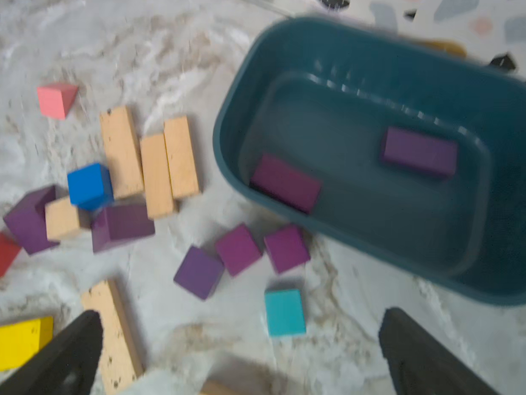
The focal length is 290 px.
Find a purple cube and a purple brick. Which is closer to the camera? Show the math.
Purple cube: pixel (278, 179), depth: about 25.3 cm
Purple brick: pixel (236, 247), depth: about 22.7 cm
Depths: 22.7 < 25.3
Closer: purple brick
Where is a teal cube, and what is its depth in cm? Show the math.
Position in the image: (284, 302)
Endpoints: (266, 314), (303, 311)
Size in pixels = sqrt((303 - 266)^2 + (314 - 311)^2) = 37 px
Actual size: about 2.8 cm
Depth = focal length * actual size / size in pixels = 290 * 2.8 / 37 = 21.9 cm
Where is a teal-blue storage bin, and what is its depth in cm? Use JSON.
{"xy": [332, 82], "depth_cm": 29.4}
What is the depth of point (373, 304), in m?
0.234
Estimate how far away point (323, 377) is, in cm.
22.0
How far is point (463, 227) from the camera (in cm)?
24.6
